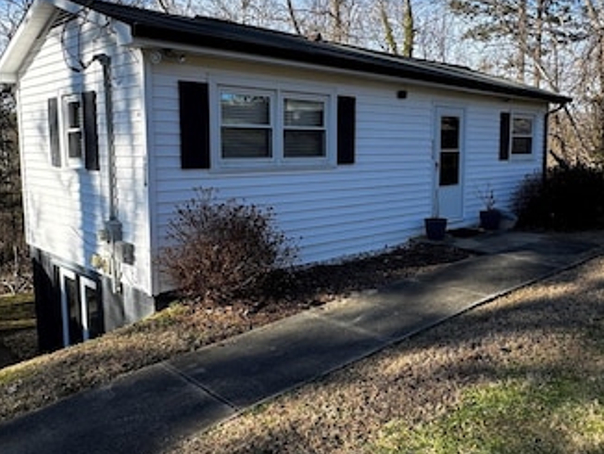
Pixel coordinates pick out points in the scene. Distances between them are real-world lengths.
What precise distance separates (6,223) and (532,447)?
712 inches

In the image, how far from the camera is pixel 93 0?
6407 millimetres

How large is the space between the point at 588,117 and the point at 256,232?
37.8 ft

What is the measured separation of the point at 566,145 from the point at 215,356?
1354cm

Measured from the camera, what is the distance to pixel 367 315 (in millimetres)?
5284

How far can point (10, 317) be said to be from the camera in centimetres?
1322

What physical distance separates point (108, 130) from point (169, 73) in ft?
4.04

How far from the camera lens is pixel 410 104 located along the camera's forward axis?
8.27 metres

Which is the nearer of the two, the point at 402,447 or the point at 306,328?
the point at 402,447

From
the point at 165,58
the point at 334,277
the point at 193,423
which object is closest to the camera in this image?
the point at 193,423

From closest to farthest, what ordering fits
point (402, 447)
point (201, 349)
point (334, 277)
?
point (402, 447), point (201, 349), point (334, 277)

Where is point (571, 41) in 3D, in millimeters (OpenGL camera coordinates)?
(9610, 6593, -17364)

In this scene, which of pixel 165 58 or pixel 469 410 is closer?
pixel 469 410

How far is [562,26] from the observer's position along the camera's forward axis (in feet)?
61.5

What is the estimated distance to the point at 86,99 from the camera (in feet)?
22.9

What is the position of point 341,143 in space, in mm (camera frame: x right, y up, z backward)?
(601, 1207, -7347)

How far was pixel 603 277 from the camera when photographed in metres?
5.99

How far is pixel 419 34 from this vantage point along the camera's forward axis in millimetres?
20988

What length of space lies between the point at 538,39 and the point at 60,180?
59.6ft

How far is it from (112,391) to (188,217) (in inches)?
89.4

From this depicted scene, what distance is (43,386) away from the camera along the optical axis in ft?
14.2

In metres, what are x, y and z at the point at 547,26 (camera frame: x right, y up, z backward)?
(9.60, 7.81, -19.10)

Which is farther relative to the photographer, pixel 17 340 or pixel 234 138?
pixel 17 340
